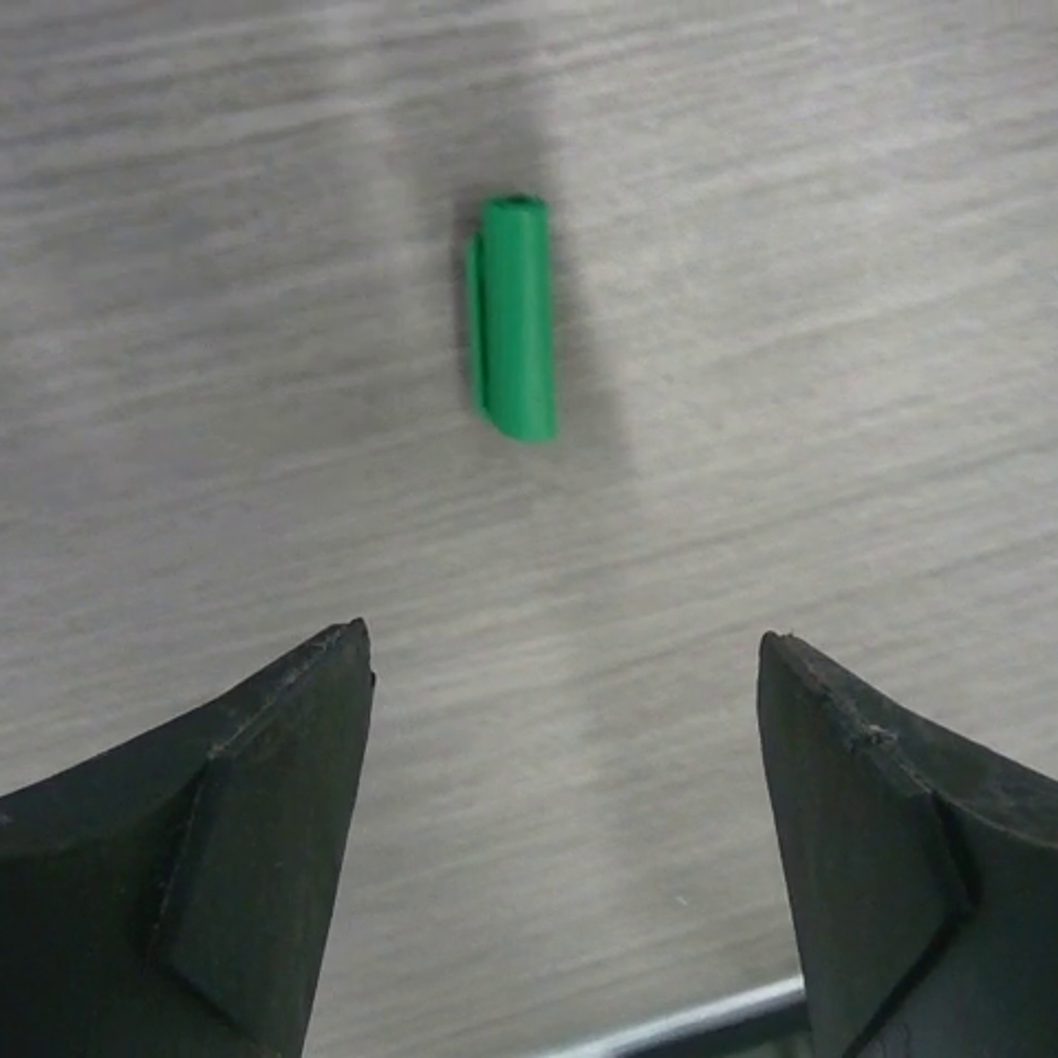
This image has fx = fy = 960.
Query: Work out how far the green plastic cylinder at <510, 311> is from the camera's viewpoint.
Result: 16.1 cm.
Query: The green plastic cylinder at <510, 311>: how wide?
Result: 1.5 cm.
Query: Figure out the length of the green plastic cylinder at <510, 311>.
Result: 4.1 cm.
